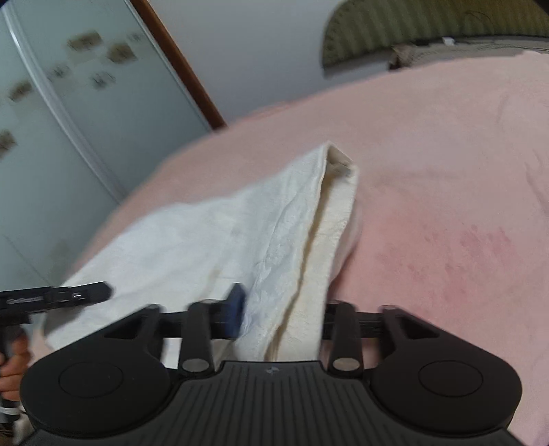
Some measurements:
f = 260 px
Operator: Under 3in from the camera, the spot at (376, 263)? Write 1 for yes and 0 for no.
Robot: 0
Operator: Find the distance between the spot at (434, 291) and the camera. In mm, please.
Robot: 132mm
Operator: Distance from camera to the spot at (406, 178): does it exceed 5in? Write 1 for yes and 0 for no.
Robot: 1
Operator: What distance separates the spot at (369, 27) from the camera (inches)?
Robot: 33.7in
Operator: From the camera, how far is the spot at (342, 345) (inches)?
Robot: 2.6in
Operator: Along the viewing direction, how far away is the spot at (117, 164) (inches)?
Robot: 36.0in
